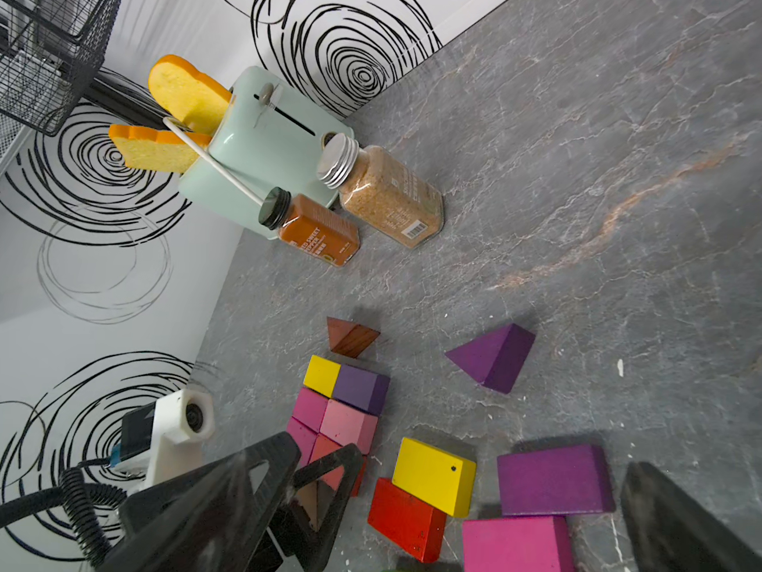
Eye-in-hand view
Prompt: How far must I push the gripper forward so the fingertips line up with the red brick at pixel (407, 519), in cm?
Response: Roughly 9.8 cm ahead of the tips.

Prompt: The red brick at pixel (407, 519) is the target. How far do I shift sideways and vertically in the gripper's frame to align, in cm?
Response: In gripper coordinates, pointing the fingers straight at the red brick at pixel (407, 519) calls for a shift of 2.1 cm to the left and 17.2 cm down.

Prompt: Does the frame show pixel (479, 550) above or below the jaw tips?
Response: In the frame, pixel (479, 550) is below the jaw tips.

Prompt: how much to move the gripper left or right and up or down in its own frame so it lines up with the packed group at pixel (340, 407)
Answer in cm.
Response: In the gripper's own frame, pointing the fingers straight at the packed group at pixel (340, 407) calls for a shift of 9.0 cm to the left and 18.2 cm down.

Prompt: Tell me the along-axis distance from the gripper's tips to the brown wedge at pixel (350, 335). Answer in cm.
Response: 23.3 cm more.

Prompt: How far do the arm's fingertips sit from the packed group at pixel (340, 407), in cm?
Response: Around 28.3 cm, I'd say.

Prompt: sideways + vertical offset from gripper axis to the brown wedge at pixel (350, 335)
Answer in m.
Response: The in-plane displacement from the gripper axis to the brown wedge at pixel (350, 335) amounts to 0.084 m to the left and 0.134 m down.

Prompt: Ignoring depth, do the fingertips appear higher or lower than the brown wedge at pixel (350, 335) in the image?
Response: The fingertips are lower in the image.

